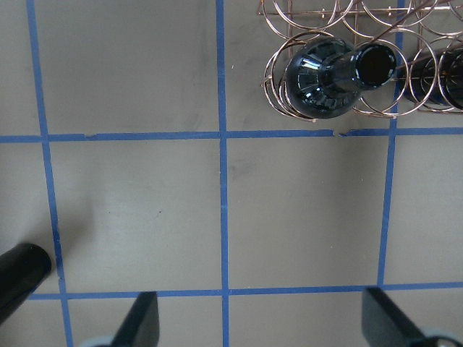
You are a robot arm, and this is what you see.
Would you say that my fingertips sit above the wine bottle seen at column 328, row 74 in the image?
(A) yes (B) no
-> B
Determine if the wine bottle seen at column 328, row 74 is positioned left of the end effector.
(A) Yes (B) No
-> B
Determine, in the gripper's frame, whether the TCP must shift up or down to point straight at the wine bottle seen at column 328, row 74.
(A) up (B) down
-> A
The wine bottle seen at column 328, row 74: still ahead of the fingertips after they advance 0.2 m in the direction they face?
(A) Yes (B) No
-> B
